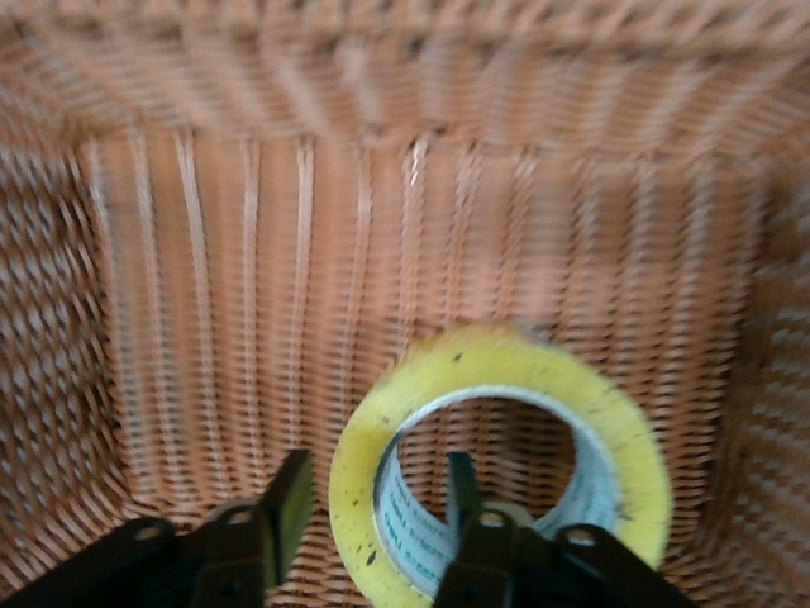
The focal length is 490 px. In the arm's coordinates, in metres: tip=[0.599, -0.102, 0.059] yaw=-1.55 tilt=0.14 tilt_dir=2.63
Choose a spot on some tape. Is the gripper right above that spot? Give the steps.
Tape: at (500, 461)
Going straight down, the gripper lands at: (378, 495)
Gap right in the picture ≈ 0.047 m
Gap up in the picture ≈ -0.019 m (as if seen from straight overhead; perspective puts the point's pixel above the landing spot)
Picture right, in the arm's axes = (cos(yaw), sin(yaw)) = (cos(-1.55), sin(-1.55)) = (0.021, -1.000)
Picture up, in the arm's axes = (-sin(yaw), cos(yaw)) = (1.000, 0.021)
Move = gap right × picture right + gap up × picture up = 0.047 × (0.021, -1.000) + (-0.019) × (1.000, 0.021) = (-0.018, -0.047) m
New position = tip + move = (0.599, -0.102) + (-0.018, -0.047) = (0.581, -0.149) m
Length of the move = √((-0.018)² + (-0.047)²) = 0.050 m
Lined up (within 0.02 m)? 0.050 ≥ 0.02, so no
